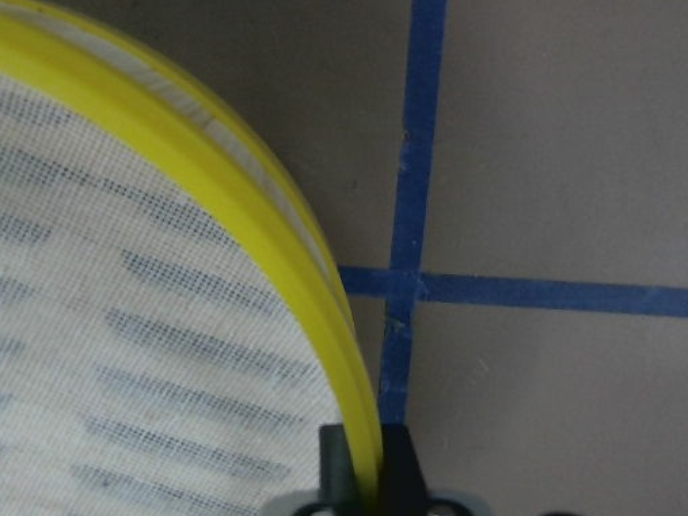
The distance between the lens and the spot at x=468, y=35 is seven inches.
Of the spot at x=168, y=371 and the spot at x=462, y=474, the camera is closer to the spot at x=168, y=371.
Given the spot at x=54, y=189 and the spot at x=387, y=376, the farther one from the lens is the spot at x=387, y=376.
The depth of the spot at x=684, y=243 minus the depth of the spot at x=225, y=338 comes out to two inches.
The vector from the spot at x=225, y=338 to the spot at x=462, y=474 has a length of five inches.
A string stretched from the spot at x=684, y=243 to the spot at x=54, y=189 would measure seven inches.
